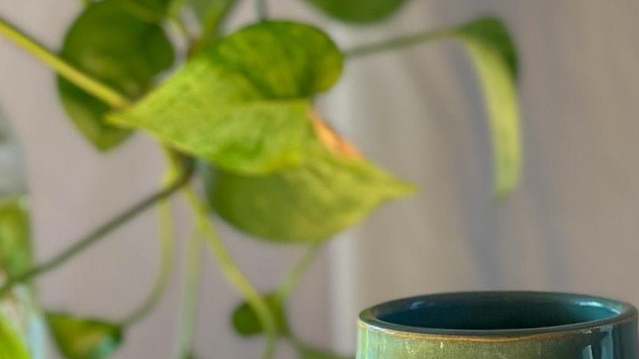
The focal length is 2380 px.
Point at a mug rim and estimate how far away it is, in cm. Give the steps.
Pixel: (482, 335)
Endpoints: (359, 316), (637, 314)
Span in pixels = √((637 - 359)² + (316 - 314)²) = 278 px
Real span ≈ 7.7 cm
Distance = focal length × real span / span in pixels = 2380 × 7.7 / 278 = 65.9 cm
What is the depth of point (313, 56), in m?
0.720
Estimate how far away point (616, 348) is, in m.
0.628
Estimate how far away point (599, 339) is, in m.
0.620
